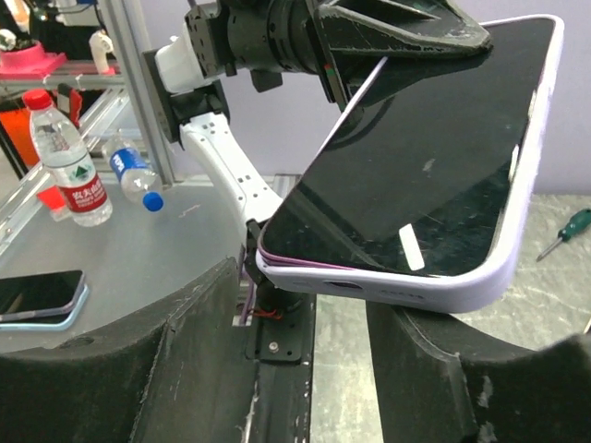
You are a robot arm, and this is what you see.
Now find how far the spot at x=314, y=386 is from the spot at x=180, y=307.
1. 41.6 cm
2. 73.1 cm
1. 41.6 cm
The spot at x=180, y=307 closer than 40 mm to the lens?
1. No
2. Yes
1. No
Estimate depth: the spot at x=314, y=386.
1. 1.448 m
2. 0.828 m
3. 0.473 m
3. 0.473 m
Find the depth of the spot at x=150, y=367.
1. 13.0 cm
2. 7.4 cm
2. 7.4 cm
